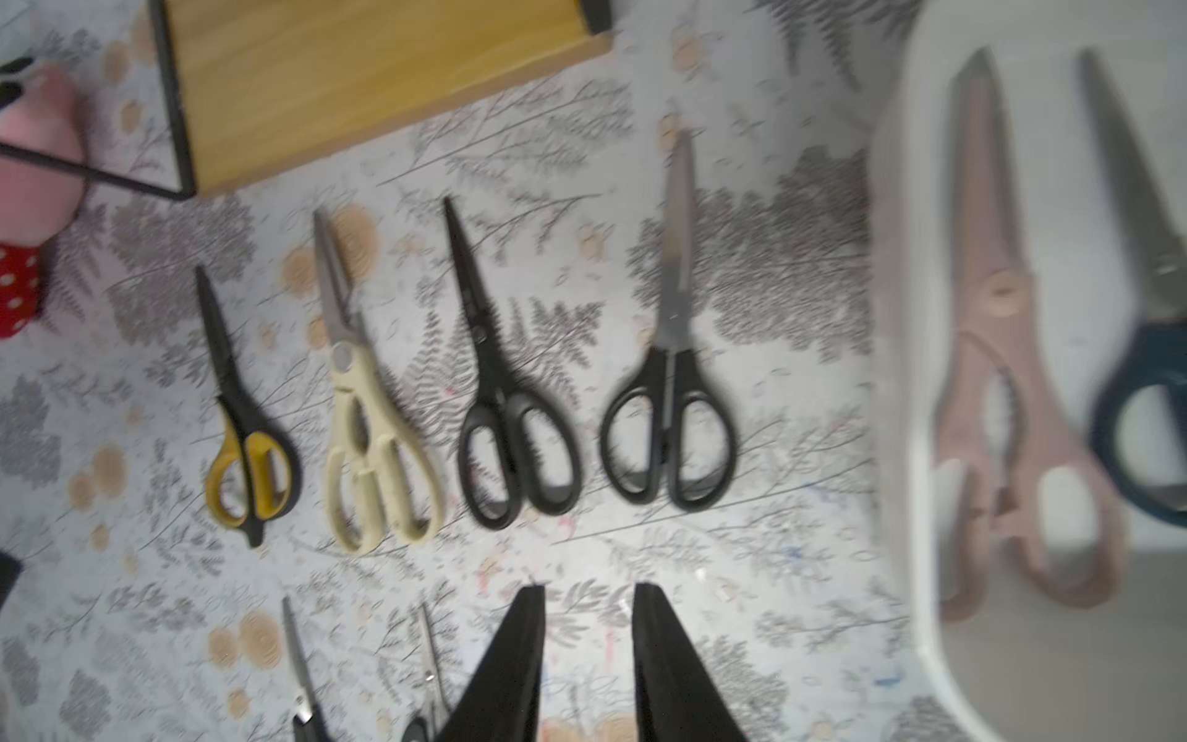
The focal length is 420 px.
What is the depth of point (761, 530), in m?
0.202
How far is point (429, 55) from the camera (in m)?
0.228
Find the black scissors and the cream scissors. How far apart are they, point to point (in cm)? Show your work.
Black scissors: at (504, 400), depth ≈ 22.7 cm
Cream scissors: at (377, 470), depth ≈ 24.7 cm
Gap across the image ≈ 8.9 cm
Depth gap = 24.7 - 22.7 = 2.0 cm
Straight-line distance = √(gap across the image² + depth gap²) = √(8.9² + 2.0²) = 9.1 cm
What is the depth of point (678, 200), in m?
0.204
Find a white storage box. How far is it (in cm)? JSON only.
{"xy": [1045, 671], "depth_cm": 17.3}
